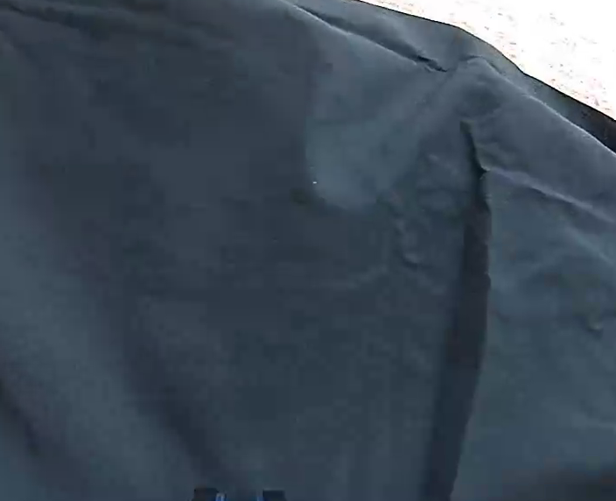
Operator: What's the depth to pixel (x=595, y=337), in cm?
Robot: 14.5 cm
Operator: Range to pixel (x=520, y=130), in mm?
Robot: 169 mm
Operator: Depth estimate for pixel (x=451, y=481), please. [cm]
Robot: 12.7 cm
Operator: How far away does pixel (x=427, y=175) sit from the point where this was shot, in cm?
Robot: 16.0 cm
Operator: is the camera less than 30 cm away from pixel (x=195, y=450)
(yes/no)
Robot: Yes
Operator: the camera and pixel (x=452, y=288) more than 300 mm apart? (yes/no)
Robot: No
